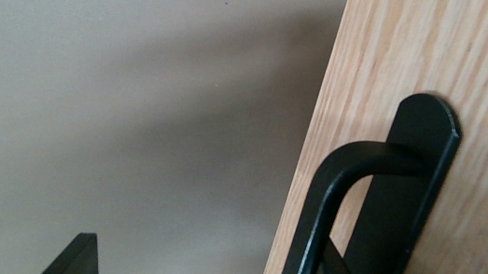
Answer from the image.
### left or right of the jaws: the black bar handle near column 318, row 224
1) right
2) left
1

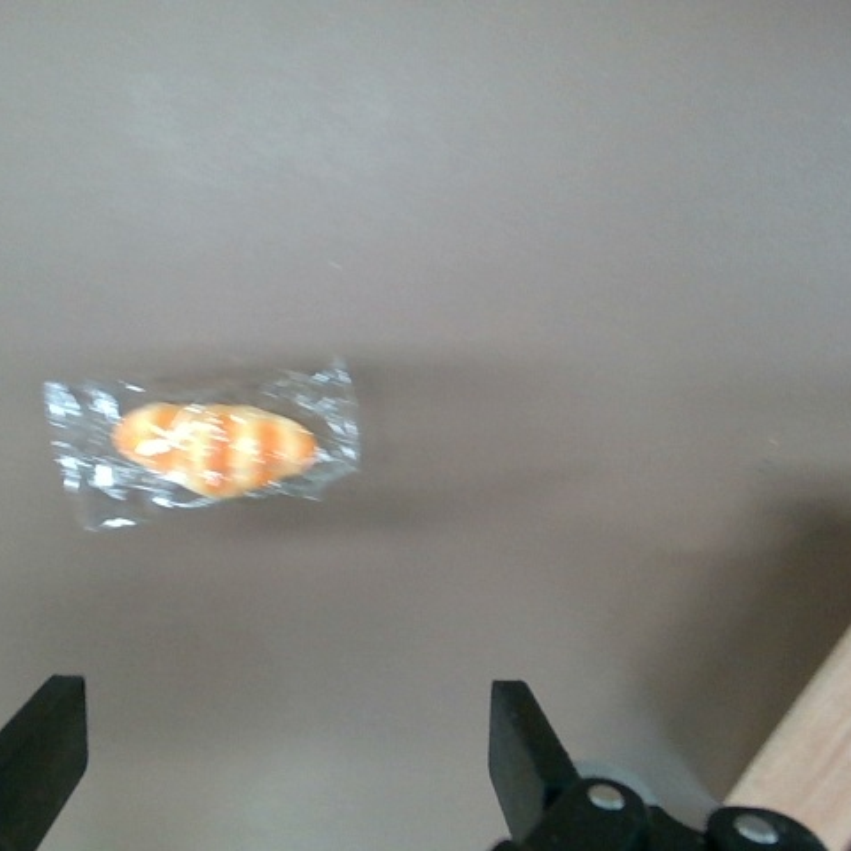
### left or right of the jaws: the wrapped roll near column 208, row 445
1) left
2) right
1

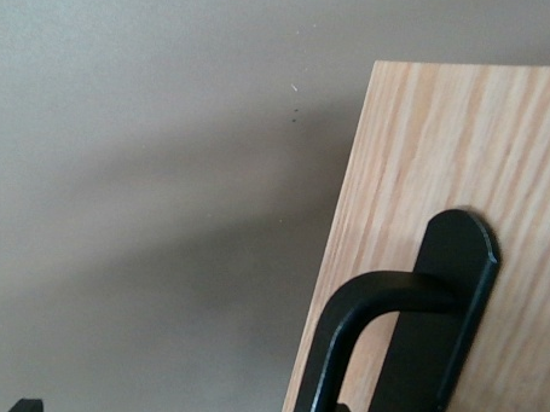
### left or right of the jaws: the black bar handle near column 335, row 386
1) left
2) right
2

